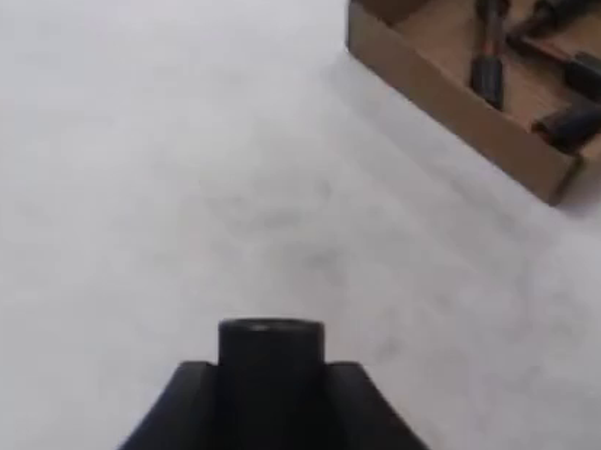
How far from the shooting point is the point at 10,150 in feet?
1.236

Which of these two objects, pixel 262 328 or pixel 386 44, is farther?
pixel 386 44

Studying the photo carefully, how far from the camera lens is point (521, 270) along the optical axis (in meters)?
0.354

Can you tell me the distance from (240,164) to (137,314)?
0.099 meters

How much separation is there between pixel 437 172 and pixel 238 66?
132mm

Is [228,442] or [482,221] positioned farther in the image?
[482,221]

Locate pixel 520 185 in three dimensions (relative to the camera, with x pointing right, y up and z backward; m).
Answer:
(0.116, 0.021, -0.383)

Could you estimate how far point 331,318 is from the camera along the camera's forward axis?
33.5cm

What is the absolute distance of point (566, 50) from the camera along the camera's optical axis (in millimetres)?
434

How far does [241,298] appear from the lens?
33.8 cm

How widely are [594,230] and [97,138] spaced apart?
26.4 cm

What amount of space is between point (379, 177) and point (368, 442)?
296mm

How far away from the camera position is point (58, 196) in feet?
1.192

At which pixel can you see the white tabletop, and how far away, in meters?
(23, 119), 0.389 meters

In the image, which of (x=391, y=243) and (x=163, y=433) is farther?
(x=391, y=243)

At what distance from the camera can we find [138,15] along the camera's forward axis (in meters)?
0.437

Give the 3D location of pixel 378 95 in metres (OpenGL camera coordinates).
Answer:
(0.045, 0.075, -0.412)

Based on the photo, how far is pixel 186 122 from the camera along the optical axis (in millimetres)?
393
